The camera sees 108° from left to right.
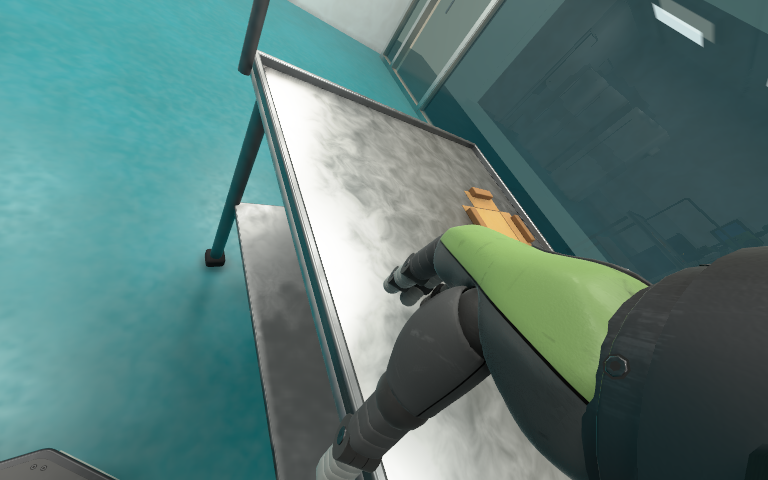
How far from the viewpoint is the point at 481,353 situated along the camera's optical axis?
0.272 feet

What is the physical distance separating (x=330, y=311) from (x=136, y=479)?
2.980 feet

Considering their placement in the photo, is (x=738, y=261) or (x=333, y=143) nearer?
(x=738, y=261)

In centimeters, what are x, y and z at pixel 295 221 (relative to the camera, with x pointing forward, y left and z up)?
(44.6, 14.0, 2.9)

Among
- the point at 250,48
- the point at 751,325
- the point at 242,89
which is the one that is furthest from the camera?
the point at 242,89

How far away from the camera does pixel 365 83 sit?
3506mm

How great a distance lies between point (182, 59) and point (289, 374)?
219.0 centimetres

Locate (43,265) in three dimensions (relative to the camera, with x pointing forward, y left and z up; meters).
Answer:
(0.907, 1.097, -0.082)

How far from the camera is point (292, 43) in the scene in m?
2.982

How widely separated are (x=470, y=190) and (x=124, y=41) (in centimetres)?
220.7

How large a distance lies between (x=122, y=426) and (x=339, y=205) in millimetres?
930

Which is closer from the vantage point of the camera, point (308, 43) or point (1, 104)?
point (1, 104)

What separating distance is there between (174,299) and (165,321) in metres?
0.086

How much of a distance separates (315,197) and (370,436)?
454 mm

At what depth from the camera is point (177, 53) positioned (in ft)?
6.126

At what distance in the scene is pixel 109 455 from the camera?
29.99 inches

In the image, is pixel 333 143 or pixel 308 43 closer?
pixel 333 143

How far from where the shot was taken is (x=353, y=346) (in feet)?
1.268

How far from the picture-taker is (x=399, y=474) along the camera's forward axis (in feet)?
1.068

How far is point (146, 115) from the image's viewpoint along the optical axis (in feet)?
4.768

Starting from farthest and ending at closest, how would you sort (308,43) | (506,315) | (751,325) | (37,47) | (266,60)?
1. (308,43)
2. (37,47)
3. (266,60)
4. (506,315)
5. (751,325)

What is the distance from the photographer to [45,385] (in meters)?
0.770

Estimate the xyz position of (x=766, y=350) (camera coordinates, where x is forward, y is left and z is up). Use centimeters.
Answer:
(3.0, -4.1, -1.2)
